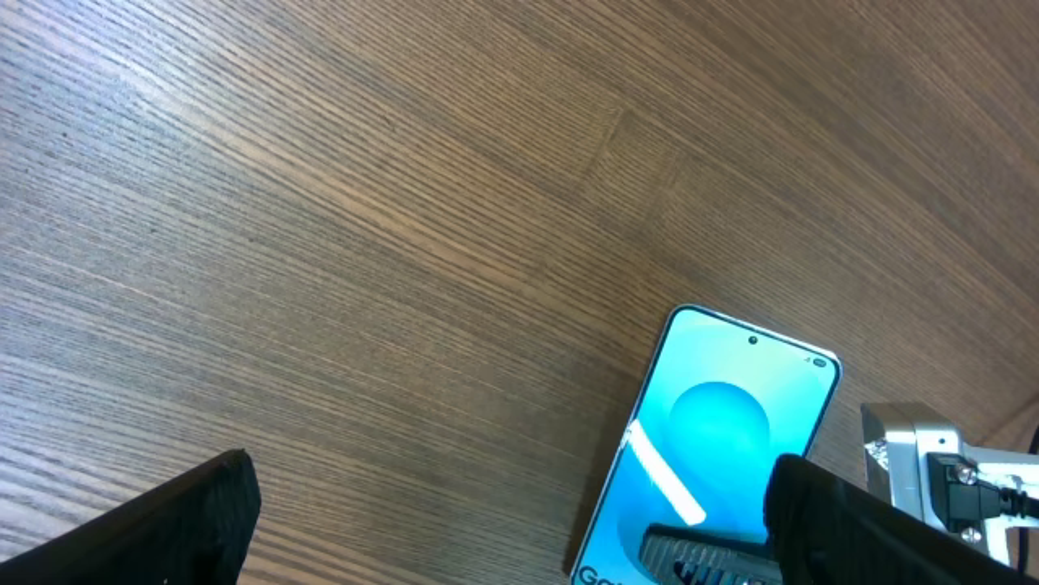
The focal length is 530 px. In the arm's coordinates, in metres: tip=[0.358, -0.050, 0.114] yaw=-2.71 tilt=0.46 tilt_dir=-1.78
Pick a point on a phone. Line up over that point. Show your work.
Phone: pixel (741, 382)
Spot straight below the gripper: (428, 346)
Offset right in the image ~ 0.144 m
Offset up in the image ~ -0.021 m
Image right, in the arm's axes = (cos(yaw), sin(yaw)) = (cos(-2.71), sin(-2.71)) = (-0.908, -0.418)
Image up, in the arm's axes = (-sin(yaw), cos(yaw)) = (0.418, -0.908)
Move = offset right * image right + offset up * image up = 0.144 * (-0.908, -0.418) + (-0.021) * (0.418, -0.908) = (-0.140, -0.041) m
New position = tip + move = (0.358, -0.050) + (-0.140, -0.041) = (0.218, -0.091) m
Length of the move = sqrt((-0.140)**2 + (-0.041)**2) = 0.146 m
Lined up already (within 0.02 m)? 0.146 >= 0.02, so no
